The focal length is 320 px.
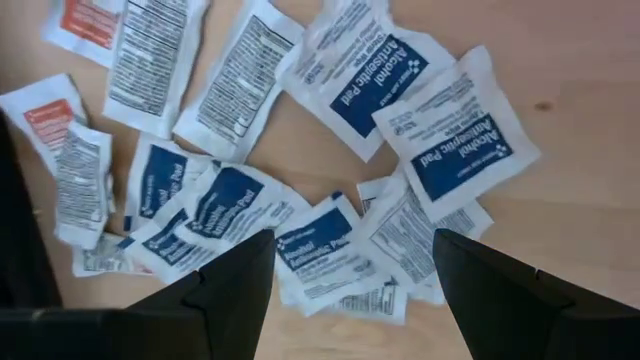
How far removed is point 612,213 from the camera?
12.6cm

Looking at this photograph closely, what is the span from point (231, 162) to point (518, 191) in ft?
0.384

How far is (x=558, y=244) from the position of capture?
134 millimetres

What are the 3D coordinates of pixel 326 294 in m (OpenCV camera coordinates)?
(0.002, 0.053, 0.155)

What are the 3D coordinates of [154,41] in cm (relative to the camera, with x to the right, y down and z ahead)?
(-6.3, -5.3, 12.0)

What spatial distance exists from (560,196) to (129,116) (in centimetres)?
17.7

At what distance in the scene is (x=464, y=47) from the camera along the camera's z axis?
4.38 inches

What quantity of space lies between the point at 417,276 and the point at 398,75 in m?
0.088

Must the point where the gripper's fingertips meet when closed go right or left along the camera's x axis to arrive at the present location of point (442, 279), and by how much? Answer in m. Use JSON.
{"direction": "right", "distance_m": 0.027}

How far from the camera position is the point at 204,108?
129 millimetres

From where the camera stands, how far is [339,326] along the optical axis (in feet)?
0.533

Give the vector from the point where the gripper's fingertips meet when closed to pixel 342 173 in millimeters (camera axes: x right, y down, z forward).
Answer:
(-2, -23, 24)

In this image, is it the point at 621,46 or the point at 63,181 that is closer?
the point at 621,46

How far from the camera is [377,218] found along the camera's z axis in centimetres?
13.8

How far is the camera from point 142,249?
6.01 inches

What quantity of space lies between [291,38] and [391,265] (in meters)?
0.103

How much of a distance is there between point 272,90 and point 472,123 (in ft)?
0.250

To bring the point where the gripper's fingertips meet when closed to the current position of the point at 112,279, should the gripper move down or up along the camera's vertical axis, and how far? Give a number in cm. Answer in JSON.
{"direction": "down", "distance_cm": 3.2}

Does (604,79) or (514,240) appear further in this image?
(514,240)

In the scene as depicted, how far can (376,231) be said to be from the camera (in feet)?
0.460

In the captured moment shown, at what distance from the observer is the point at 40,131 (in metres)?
0.138

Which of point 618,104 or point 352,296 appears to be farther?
point 352,296

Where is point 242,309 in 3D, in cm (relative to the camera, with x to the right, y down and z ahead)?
(-1.9, 3.0, 7.6)

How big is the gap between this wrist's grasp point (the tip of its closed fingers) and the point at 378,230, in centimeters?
3.3

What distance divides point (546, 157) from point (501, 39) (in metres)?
0.048
